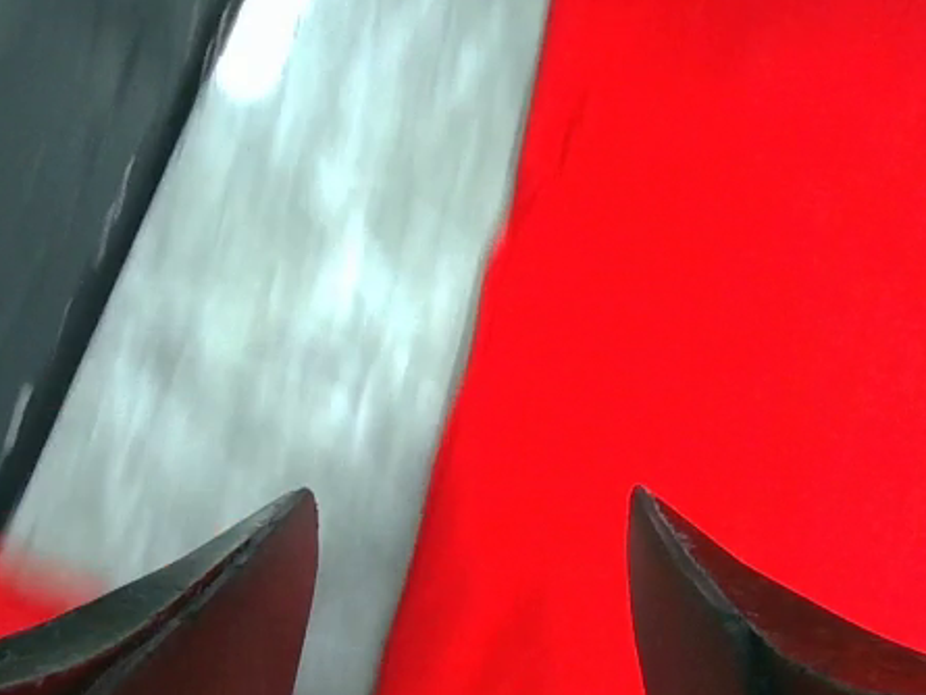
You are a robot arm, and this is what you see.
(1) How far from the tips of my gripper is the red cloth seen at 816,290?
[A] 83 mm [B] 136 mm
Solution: B
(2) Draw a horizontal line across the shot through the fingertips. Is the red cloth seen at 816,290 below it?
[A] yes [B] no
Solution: B
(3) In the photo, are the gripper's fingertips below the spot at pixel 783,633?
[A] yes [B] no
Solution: B
